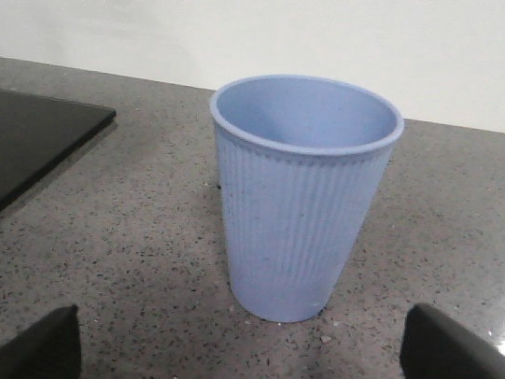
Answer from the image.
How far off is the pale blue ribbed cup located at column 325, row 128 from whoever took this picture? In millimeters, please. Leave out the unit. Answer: 224
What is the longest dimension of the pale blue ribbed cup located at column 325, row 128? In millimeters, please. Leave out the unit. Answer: 113
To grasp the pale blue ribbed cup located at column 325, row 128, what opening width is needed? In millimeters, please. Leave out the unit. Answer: 67
